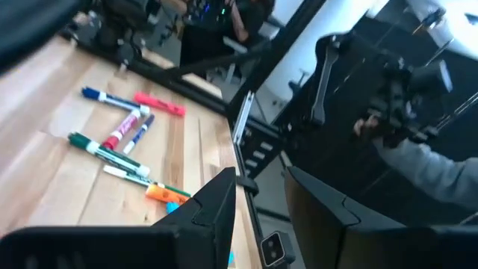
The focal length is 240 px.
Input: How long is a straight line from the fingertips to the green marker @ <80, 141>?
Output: 336 millimetres
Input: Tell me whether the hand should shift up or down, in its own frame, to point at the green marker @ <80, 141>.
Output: down
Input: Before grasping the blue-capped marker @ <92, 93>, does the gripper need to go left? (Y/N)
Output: Y
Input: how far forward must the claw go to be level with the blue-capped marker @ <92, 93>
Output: 336 millimetres
